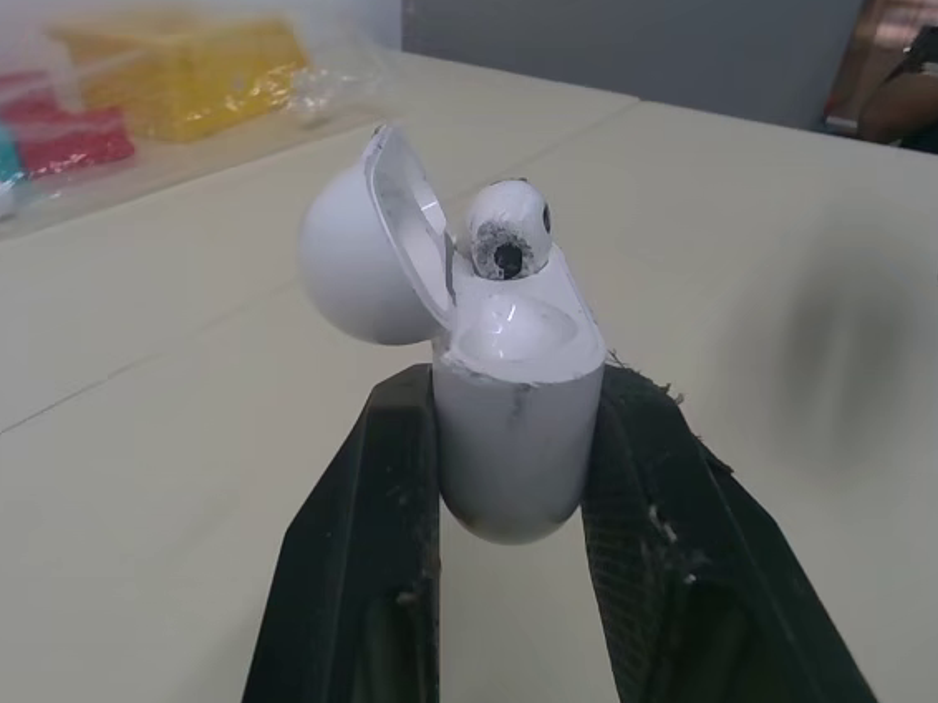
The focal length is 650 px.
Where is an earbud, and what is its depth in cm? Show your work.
Position in the image: (509, 218)
Edge pixels: (509, 181), (509, 279)
Size in pixels = 279 - 181 = 98 px
Actual size: about 1.2 cm
Distance from the camera = focal length * actual size / size in pixels = 650 * 1.2 / 98 = 8.0 cm
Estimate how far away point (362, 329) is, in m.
0.078
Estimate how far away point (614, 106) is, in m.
0.646
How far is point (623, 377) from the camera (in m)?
0.081
